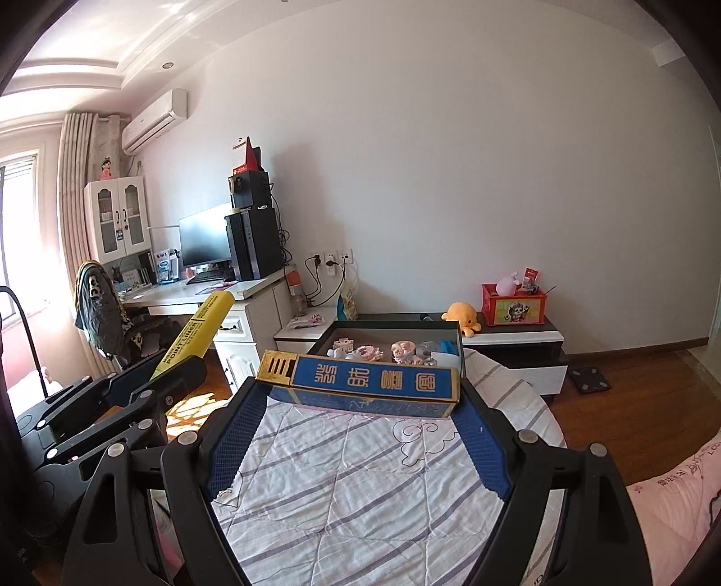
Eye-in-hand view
How far does pixel (155, 279) lie from the point of view of this shot? Report lengths in m. Digits only. 2.03
If you measured from the camera, how much farther would pixel (569, 387) be than pixel (214, 429)? Report lengths in m. Digits only. 1.17
How far is pixel (568, 309) from me, looking through this camera? Report lengths in m. Digits only. 1.35
Give an estimate of the distance between pixel (214, 429) and pixel (568, 309). Report lengths in m. Digits only. 1.87
